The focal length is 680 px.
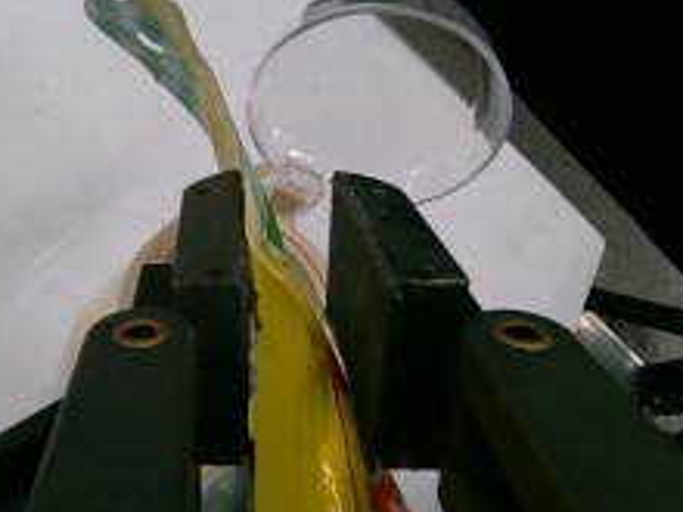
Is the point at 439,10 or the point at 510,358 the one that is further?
the point at 439,10

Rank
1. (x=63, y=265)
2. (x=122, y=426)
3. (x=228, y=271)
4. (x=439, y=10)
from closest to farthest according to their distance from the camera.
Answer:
(x=122, y=426) < (x=228, y=271) < (x=439, y=10) < (x=63, y=265)

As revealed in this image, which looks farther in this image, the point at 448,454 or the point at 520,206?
the point at 520,206

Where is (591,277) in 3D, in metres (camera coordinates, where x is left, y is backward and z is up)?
(-0.163, -0.487, -0.013)

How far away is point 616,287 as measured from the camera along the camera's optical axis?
1535 mm

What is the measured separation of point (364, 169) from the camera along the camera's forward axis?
237mm

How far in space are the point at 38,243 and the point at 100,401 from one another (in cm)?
24.8

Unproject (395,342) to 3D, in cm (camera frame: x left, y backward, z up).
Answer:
(-0.6, -8.3, -1.0)

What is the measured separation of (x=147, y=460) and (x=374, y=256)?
1.66 inches

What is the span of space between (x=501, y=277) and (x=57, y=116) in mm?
279

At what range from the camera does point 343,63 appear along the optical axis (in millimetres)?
209

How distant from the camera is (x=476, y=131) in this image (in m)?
0.219

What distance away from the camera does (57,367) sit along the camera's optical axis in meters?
0.271

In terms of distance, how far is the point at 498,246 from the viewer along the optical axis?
17.51 inches

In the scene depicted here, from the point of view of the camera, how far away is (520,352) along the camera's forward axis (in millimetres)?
76

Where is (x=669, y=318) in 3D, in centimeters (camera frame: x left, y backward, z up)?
(-59.8, -138.7, -11.2)

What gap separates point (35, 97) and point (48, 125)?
0.052 ft

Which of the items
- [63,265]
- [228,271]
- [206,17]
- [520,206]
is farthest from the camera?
[520,206]

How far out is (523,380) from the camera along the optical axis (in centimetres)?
7.1

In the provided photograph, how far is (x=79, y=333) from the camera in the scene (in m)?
0.281

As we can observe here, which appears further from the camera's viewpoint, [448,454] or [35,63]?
[35,63]

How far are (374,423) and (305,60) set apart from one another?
0.142m

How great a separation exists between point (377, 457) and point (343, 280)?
25mm
